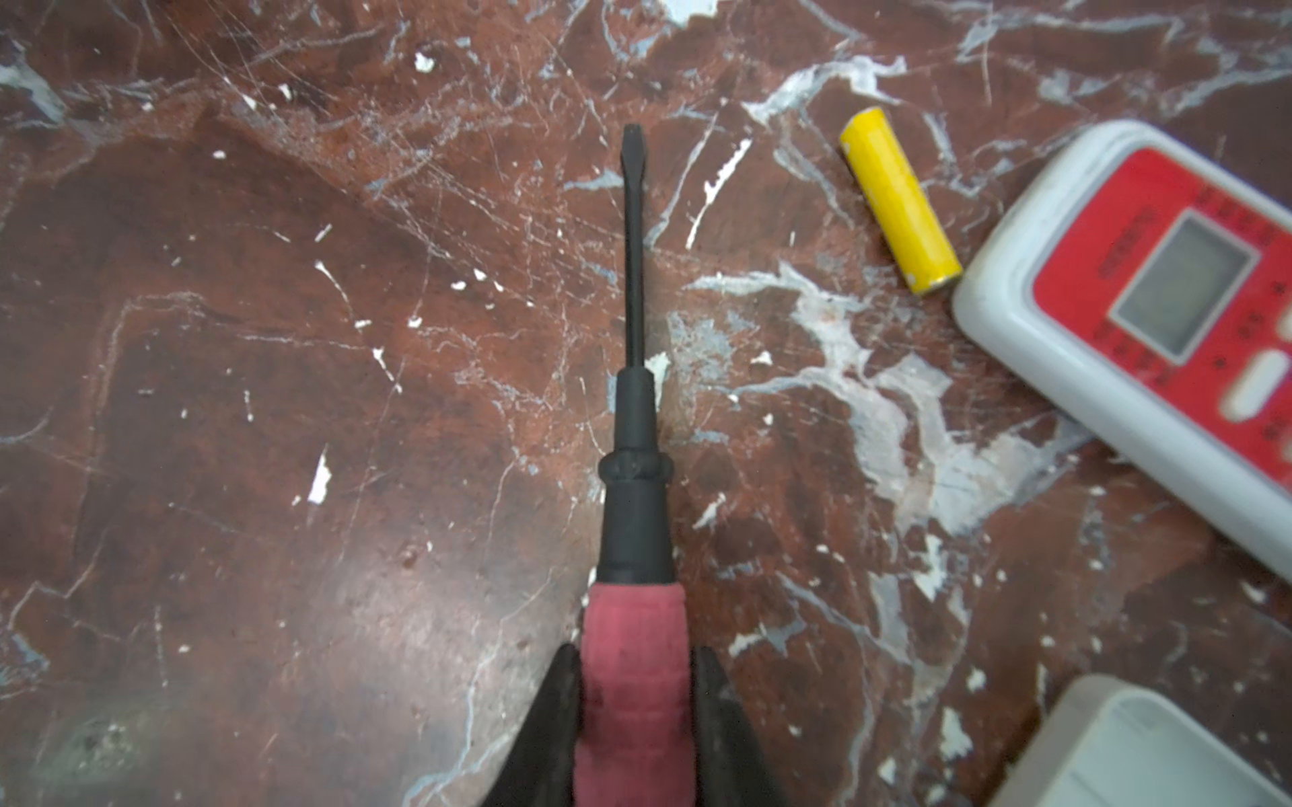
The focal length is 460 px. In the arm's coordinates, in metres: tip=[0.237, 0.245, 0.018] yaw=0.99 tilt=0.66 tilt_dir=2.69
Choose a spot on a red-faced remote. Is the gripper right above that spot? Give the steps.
Red-faced remote: at (1153, 315)
Spot straight below the gripper: (624, 667)
Error right in the picture ≈ 0.106 m
Error up in the picture ≈ 0.065 m
Picture right, in the arm's axes = (cos(yaw), sin(yaw)) = (cos(0.99), sin(0.99)) = (0.549, 0.836)
Picture up, in the arm's axes = (-sin(yaw), cos(yaw)) = (-0.836, 0.549)
Move = error right * picture right + error up * picture up = 0.106 * (0.549, 0.836) + 0.065 * (-0.836, 0.549) = (0.004, 0.124) m
Goal = tip + move = (0.237, 0.245) + (0.004, 0.124) = (0.241, 0.369) m
Length of the move = sqrt(0.004^2 + 0.124^2) = 0.124 m
Lined up (within 0.02 m)? 0.124 >= 0.02, so no
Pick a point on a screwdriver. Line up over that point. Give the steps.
Screwdriver: at (633, 293)
Spot straight below the gripper: (624, 667)
Error right in the picture ≈ 0.002 m
Error up in the picture ≈ 0.079 m
Picture right, in the arm's axes = (cos(yaw), sin(yaw)) = (cos(0.99), sin(0.99)) = (0.549, 0.836)
Picture up, in the arm's axes = (-sin(yaw), cos(yaw)) = (-0.836, 0.549)
Move = error right * picture right + error up * picture up = 0.002 * (0.549, 0.836) + 0.079 * (-0.836, 0.549) = (-0.065, 0.045) m
Goal = tip + move = (0.237, 0.245) + (-0.065, 0.045) = (0.172, 0.290) m
Length of the move = sqrt((-0.065)^2 + 0.045^2) = 0.079 m
Already lined up (within 0.02 m)? 0.079 >= 0.02, so no
